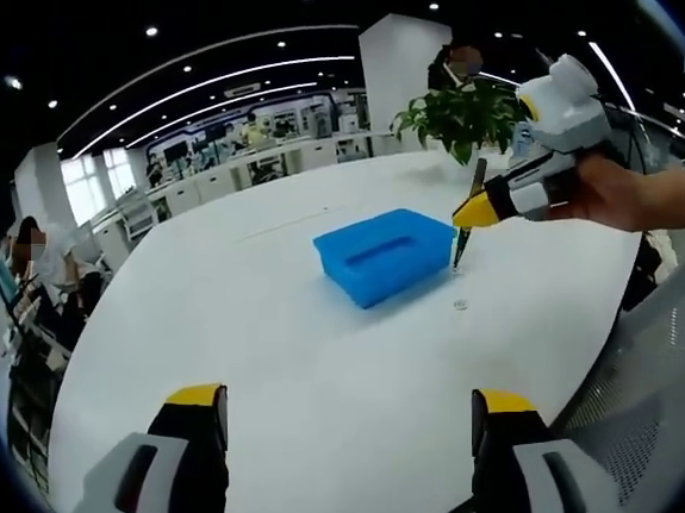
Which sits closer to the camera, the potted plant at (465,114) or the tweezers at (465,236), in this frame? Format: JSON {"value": "tweezers"}
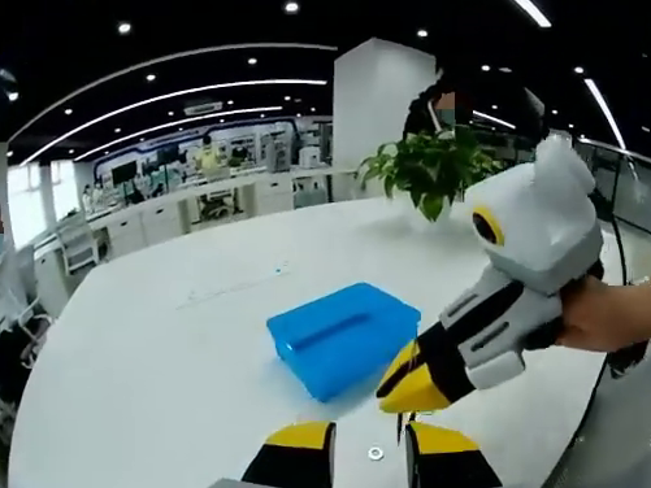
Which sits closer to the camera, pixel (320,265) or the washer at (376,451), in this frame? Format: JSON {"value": "washer at (376,451)"}
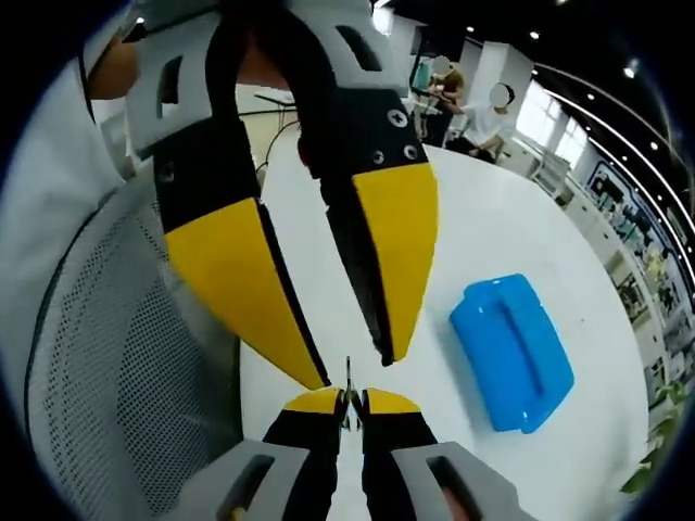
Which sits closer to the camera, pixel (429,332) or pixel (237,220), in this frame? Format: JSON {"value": "pixel (237,220)"}
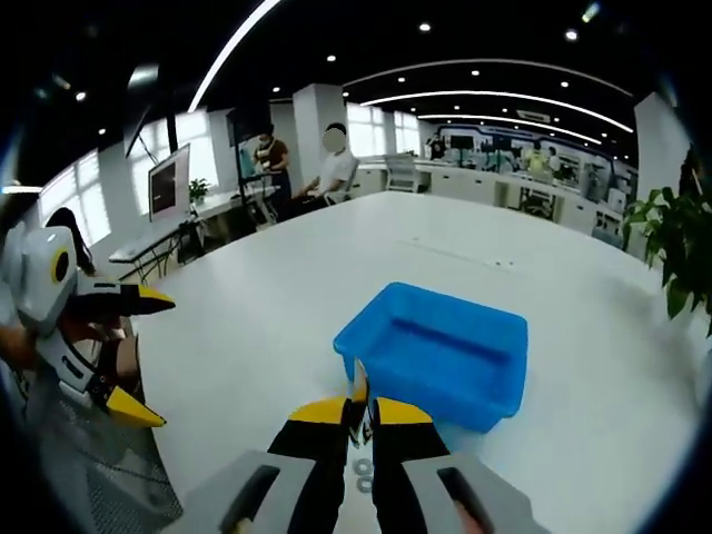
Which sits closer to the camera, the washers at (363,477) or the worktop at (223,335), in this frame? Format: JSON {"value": "washers"}
